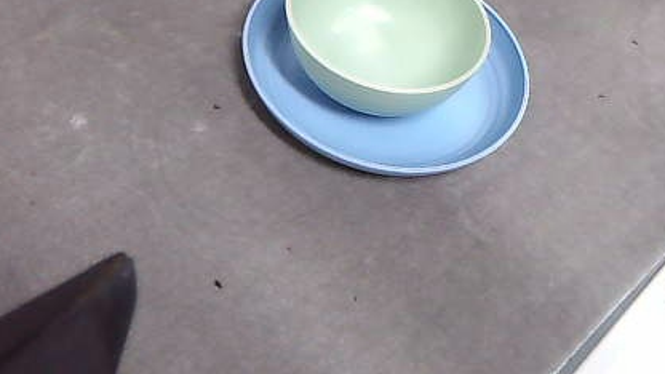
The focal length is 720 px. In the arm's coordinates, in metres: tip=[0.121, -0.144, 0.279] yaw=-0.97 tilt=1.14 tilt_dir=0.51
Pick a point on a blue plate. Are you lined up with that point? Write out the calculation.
Blue plate: pixel (435, 141)
Where the gripper would land if lowered vertically: below the picture
Offset right in the picture ≈ 0.068 m
Offset up in the picture ≈ 0.248 m
Picture right, in the arm's axes = (cos(yaw), sin(yaw)) = (cos(-0.97), sin(-0.97)) = (0.565, -0.825)
Picture up, in the arm's axes = (-sin(yaw), cos(yaw)) = (0.825, 0.565)
Move = offset right * picture right + offset up * picture up = 0.068 * (0.565, -0.825) + 0.248 * (0.825, 0.565) = (0.243, 0.084) m
New position = tip + move = (0.121, -0.144) + (0.243, 0.084) = (0.364, -0.060) m
Length of the move = sqrt(0.243^2 + 0.084^2) = 0.257 m
Lined up (within 0.02 m)? 0.257 >= 0.02, so no
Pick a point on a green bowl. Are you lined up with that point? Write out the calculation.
Green bowl: pixel (389, 29)
Where the gripper would land if lowered vertically: below the picture
Offset right in the picture ≈ 0.034 m
Offset up in the picture ≈ 0.342 m
Picture right, in the arm's axes = (cos(yaw), sin(yaw)) = (cos(-0.97), sin(-0.97)) = (0.565, -0.825)
Picture up, in the arm's axes = (-sin(yaw), cos(yaw)) = (0.825, 0.565)
Move = offset right * picture right + offset up * picture up = 0.034 * (0.565, -0.825) + 0.342 * (0.825, 0.565) = (0.301, 0.165) m
New position = tip + move = (0.121, -0.144) + (0.301, 0.165) = (0.422, 0.021) m
Length of the move = sqrt(0.301^2 + 0.165^2) = 0.343 m
Lined up (within 0.02 m)? 0.343 >= 0.02, so no
